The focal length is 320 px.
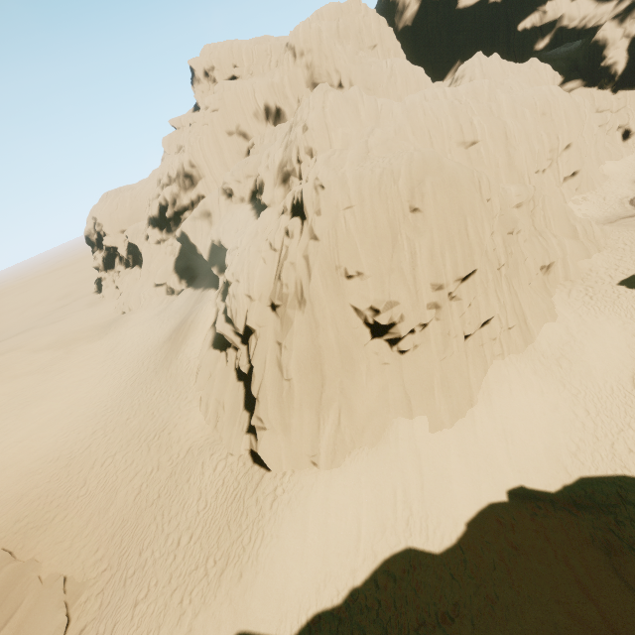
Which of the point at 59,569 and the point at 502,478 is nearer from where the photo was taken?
the point at 502,478

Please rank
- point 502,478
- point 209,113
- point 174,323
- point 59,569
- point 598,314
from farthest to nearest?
1. point 209,113
2. point 174,323
3. point 598,314
4. point 59,569
5. point 502,478

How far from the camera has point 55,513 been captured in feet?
49.3

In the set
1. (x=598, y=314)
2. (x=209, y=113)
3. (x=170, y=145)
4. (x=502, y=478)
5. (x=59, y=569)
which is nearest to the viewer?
(x=502, y=478)

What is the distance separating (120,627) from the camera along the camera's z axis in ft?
34.7

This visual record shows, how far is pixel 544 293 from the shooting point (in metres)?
20.3

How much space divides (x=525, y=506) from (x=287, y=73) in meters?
45.1

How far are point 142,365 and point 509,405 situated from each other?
24.9m

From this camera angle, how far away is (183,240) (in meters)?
35.2

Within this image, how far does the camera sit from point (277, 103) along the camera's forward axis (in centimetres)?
3600

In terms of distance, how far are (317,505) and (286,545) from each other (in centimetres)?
156

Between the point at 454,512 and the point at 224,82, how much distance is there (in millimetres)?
44059

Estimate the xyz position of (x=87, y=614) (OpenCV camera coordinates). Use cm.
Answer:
(-830, 1074, 1148)

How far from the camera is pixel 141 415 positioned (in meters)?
19.2

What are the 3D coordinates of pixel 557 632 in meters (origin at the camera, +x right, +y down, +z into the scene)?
(6.04, 7.95, 8.01)

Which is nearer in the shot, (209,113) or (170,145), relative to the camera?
(209,113)

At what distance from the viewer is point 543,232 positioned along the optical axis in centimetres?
2231

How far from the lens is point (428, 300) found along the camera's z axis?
1348 cm

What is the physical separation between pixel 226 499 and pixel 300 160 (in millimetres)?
18790

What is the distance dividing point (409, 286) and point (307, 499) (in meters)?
9.10

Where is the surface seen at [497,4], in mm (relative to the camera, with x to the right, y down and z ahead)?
(23379, -40639, 41219)

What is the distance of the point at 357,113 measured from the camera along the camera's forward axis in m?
23.9

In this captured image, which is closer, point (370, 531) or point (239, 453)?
point (370, 531)
